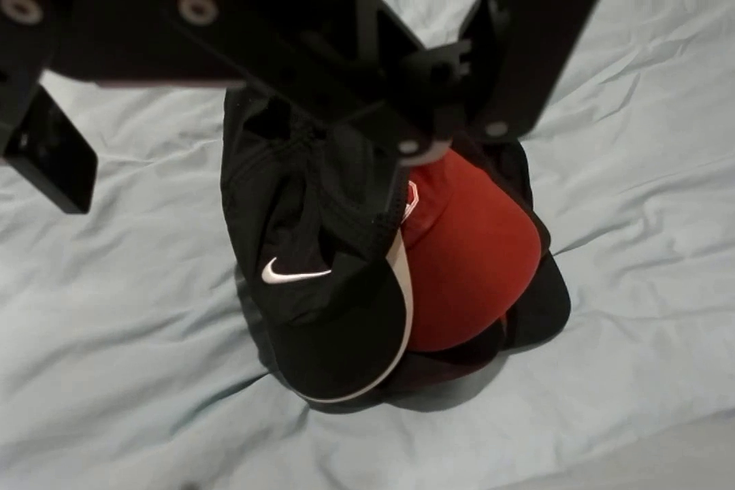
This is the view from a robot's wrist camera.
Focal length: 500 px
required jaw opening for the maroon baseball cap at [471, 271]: 9.4cm.
